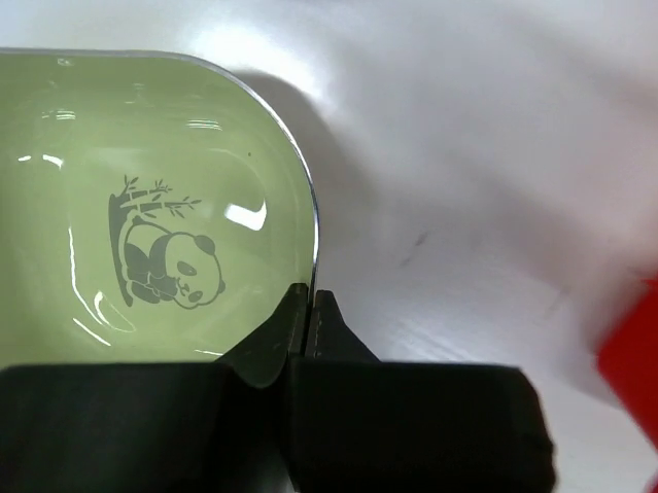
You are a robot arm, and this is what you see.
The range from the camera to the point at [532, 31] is 5.3 inches.
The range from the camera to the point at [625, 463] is 7.6 inches.
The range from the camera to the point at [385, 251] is 6.5 inches.
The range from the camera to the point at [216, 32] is 5.6 inches.
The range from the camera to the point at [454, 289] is 6.6 inches.
